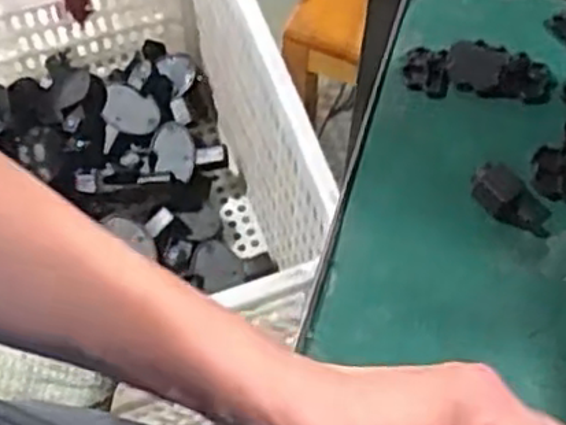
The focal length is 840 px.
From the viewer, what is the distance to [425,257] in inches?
17.14

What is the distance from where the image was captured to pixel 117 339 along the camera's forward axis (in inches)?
12.81

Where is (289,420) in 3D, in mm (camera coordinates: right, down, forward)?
(2, 77, 307)

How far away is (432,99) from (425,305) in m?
0.125

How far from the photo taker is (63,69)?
1230 mm

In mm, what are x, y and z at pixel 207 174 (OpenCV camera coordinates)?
(-107, -53, 1194)

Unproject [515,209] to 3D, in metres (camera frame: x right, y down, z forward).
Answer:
(0.120, -0.001, 0.435)

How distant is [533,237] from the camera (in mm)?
440

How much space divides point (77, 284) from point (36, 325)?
0.026 m

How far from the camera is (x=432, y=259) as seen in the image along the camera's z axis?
0.435 meters

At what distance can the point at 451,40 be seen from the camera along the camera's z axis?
1.615 feet

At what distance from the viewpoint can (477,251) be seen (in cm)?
43.7

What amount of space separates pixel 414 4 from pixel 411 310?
0.203m

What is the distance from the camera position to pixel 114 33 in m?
1.257

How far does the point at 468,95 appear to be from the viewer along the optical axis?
479 millimetres

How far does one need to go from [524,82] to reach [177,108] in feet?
2.561
